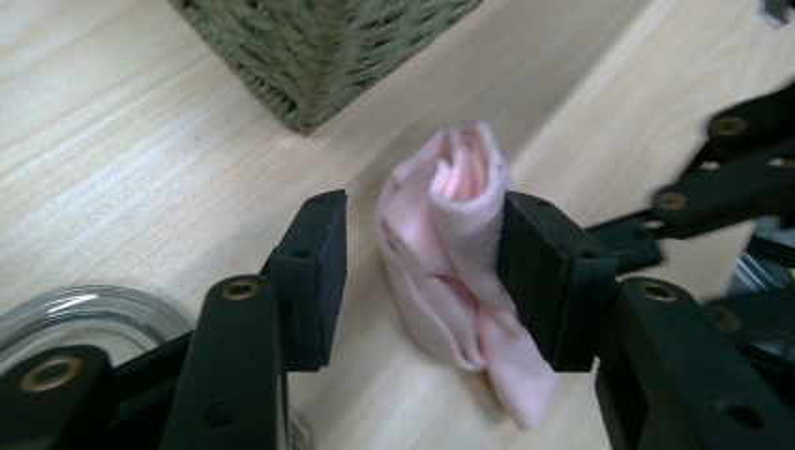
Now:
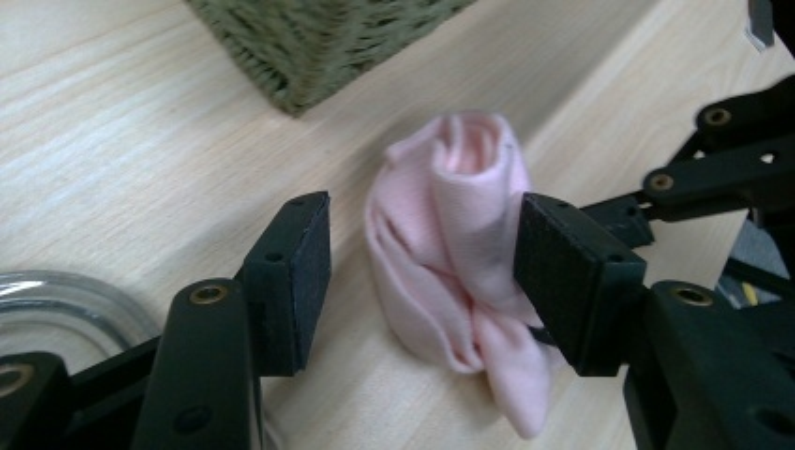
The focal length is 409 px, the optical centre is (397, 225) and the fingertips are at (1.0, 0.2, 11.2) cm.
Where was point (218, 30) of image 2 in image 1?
[233, 63]
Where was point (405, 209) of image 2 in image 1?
[411, 215]
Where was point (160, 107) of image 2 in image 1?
[185, 136]
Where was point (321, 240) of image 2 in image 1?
[341, 239]
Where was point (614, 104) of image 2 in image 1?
[617, 96]
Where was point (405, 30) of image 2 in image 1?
[403, 47]
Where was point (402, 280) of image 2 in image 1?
[413, 282]
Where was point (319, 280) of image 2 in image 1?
[339, 278]
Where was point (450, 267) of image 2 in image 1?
[453, 269]
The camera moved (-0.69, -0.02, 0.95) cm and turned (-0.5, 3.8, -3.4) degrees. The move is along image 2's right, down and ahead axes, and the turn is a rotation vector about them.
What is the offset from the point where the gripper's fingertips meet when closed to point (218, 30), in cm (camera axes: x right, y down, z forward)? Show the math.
Match in image 1: (233, 63)
Lens distortion: small
Without the rotation = (233, 63) rotated by (0.5, -3.8, 3.4) degrees = (210, 44)
Disparity in y = 44 - 30 = 14 px
Pixels from centre = 44 - 225 = -181 px
Depth = (focal length * move down - pixels from centre * move ahead) / disparity = (409 * (-0.02) - (-181) * 0.95) / 14 = (-8.18 - (-171.95)) / 14 = 163.77 / 14 = 11.7 cm
Right of the camera = (x - centre x) * depth / focal length = (218 - 397) * 11.7 / 409 = -5.1 cm
Down from the camera = (y - centre y) * depth / focal length = (30 - 225) * 11.7 / 409 = -5.6 cm
From the fingertips = (right, down, depth) - fingertips = (-5.1, -5.6, 11.7) - (1.0, 0.2, 11.2) = (-6.1, -5.8, 0.5) cm
Would the fingertips close on that exact spot? no
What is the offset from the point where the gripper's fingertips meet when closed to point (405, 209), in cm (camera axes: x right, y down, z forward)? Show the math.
Match in image 1: (411, 215)
Lens distortion: small
Without the rotation = (411, 215) rotated by (0.5, -3.8, 3.4) degrees = (385, 211)
Disparity in x = 385 - 405 = -20 px
Pixels from centre = 385 - 397 = -12 px
Depth = (focal length * move right - pixels from centre * move ahead) / disparity = (409 * (-0.69) - (-12) * 0.95) / (-20) = (-282.21 - (-11.4)) / (-20) = -270.81 / (-20) = 13.5 cm
Right of the camera = (x - centre x) * depth / focal length = (405 - 397) * 13.5 / 409 = 0.3 cm
Down from the camera = (y - centre y) * depth / focal length = (209 - 225) * 13.5 / 409 = -0.5 cm
From the fingertips = (right, down, depth) - fingertips = (0.3, -0.5, 13.5) - (1.0, 0.2, 11.2) = (-0.7, -0.7, 2.3) cm
Would the fingertips close on that exact spot? no
